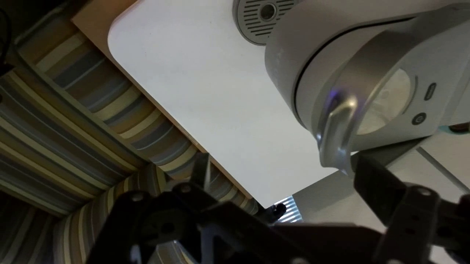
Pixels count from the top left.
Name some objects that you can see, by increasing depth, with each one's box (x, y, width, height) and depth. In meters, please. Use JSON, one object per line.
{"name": "white coffee machine", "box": [233, 0, 237, 175], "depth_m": 0.171}
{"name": "striped couch", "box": [0, 6, 257, 258], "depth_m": 0.837}

